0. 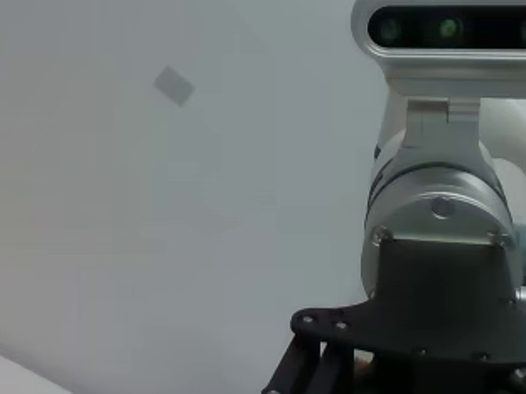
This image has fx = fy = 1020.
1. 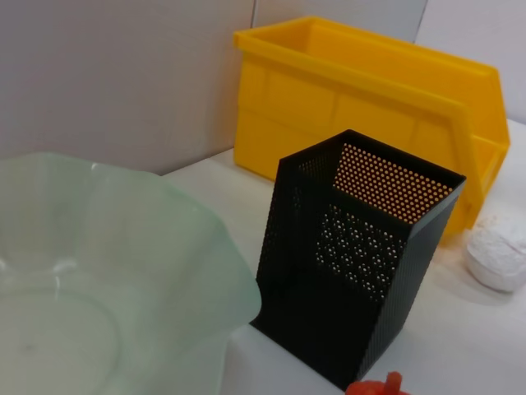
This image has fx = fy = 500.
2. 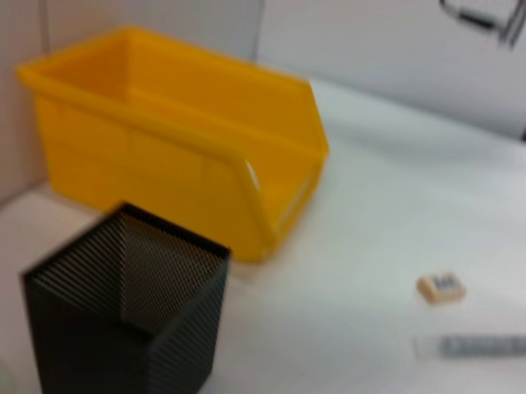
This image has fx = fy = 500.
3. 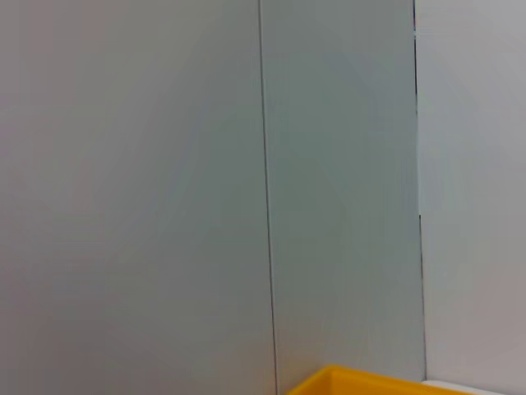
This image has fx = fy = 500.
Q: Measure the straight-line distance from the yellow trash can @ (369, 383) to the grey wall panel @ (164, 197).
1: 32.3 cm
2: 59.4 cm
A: 1
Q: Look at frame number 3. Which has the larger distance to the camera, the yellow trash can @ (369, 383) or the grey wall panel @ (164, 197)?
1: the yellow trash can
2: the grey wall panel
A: 1
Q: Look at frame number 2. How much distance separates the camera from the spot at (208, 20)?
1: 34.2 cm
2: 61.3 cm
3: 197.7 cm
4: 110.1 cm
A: 2
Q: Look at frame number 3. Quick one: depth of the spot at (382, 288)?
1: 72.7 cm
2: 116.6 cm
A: 1
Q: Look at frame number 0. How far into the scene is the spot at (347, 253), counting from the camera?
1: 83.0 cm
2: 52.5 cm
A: 1
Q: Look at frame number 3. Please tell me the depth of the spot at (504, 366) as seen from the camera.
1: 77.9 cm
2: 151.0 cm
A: 1
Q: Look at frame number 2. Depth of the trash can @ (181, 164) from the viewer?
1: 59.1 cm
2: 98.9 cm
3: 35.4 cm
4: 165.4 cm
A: 3
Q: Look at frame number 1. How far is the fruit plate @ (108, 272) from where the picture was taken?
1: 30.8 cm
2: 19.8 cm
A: 1
